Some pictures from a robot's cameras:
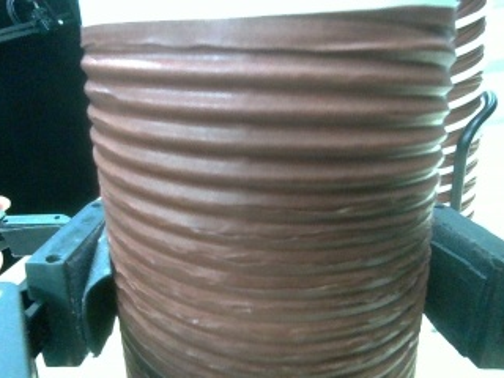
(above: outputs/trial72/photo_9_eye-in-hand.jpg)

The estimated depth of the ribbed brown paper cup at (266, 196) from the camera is 5.1 centimeters.
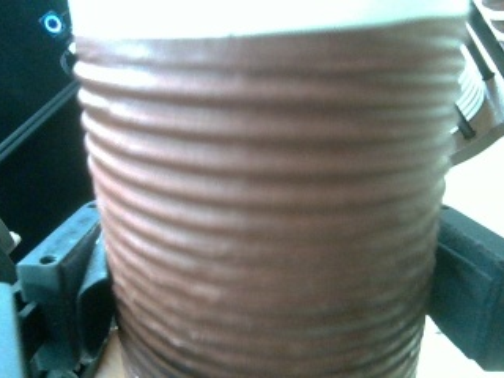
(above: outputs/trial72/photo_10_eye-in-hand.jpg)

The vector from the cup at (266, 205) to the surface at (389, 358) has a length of 4.2 centimeters.
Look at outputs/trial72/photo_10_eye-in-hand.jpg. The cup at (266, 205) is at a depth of 5.2 centimeters.
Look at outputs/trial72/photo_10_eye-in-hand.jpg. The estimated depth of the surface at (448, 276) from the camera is 7.6 centimeters.
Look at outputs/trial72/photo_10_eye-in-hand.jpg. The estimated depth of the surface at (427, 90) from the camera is 5.6 centimeters.
